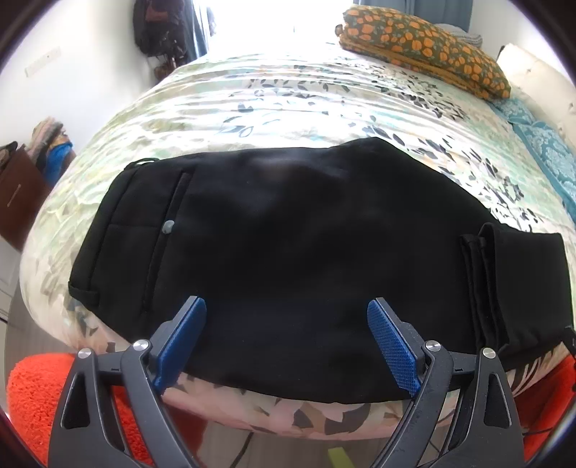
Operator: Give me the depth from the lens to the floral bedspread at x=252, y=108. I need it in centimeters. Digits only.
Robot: 34.1
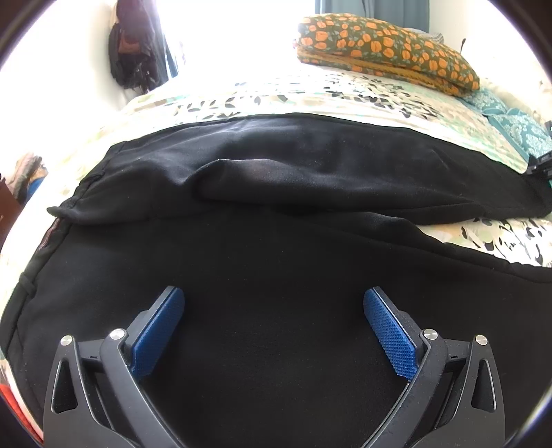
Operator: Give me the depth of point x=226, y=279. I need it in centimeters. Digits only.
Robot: 11.3
